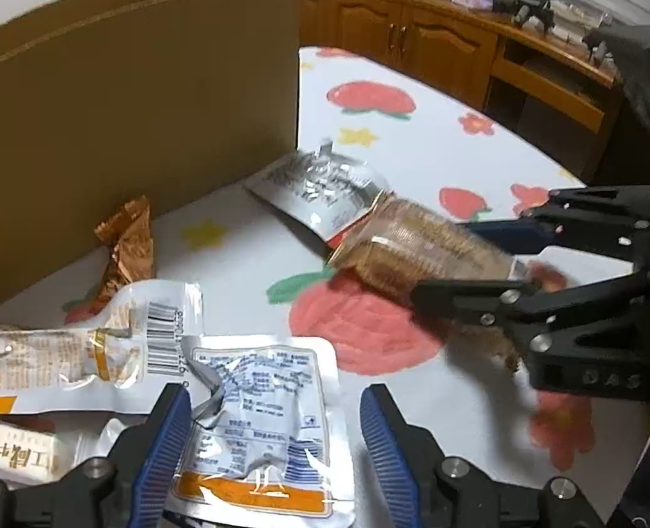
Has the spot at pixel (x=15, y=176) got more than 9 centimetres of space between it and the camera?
yep
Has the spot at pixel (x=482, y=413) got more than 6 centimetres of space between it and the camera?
yep
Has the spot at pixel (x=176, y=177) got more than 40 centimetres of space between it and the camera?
nope
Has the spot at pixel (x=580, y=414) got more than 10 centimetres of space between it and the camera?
yep
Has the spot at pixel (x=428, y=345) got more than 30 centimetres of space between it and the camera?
nope
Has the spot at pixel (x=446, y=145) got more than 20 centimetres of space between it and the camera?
yep
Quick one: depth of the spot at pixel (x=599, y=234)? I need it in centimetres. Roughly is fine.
15 centimetres
